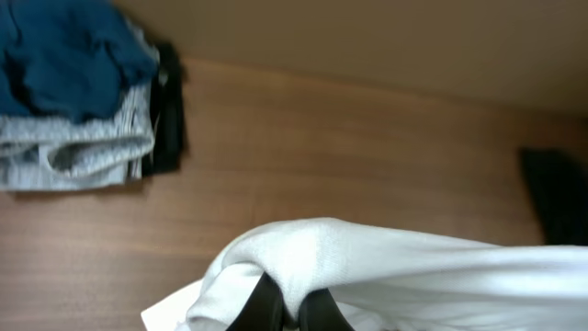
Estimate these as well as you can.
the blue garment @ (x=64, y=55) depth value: 397 mm
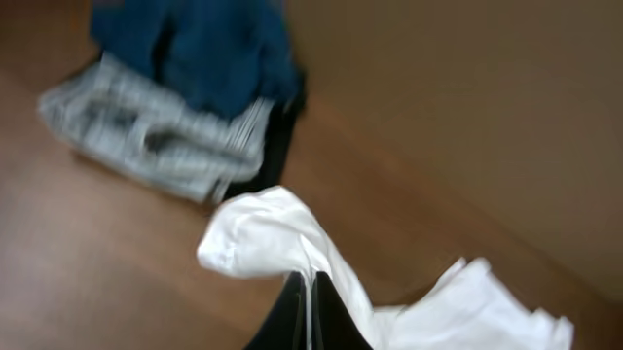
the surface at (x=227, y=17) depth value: 373 mm
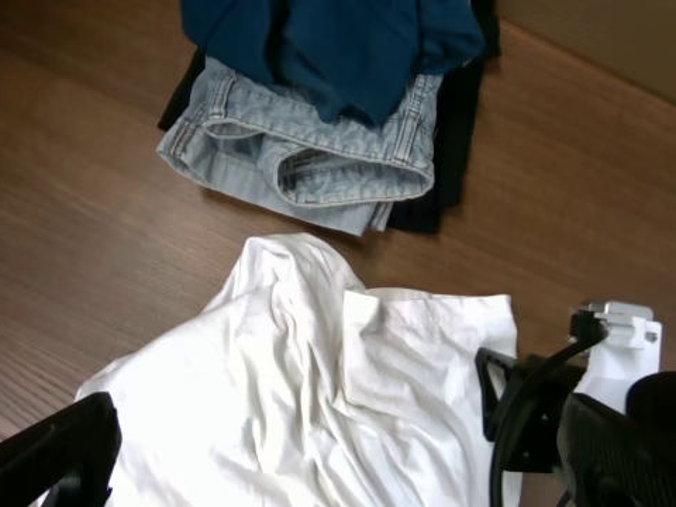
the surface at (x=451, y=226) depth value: 436 mm
